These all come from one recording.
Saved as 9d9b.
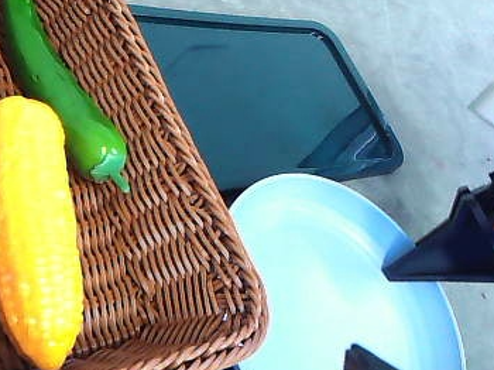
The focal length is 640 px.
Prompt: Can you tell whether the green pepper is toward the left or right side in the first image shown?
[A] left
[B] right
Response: [A]

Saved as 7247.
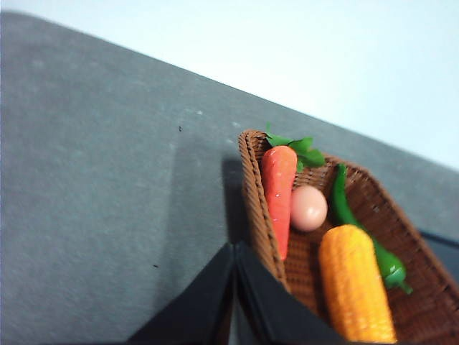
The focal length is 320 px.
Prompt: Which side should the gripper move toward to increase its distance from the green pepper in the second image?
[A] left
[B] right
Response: [A]

